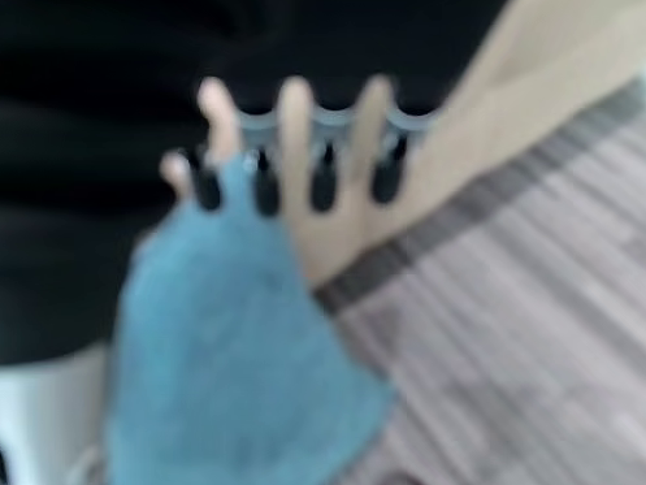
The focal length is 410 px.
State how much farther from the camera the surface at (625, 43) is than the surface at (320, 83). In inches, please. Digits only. 22.2
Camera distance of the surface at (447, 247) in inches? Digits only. 27.2
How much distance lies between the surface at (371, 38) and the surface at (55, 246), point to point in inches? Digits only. 2.9
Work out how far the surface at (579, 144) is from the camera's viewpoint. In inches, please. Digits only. 30.9
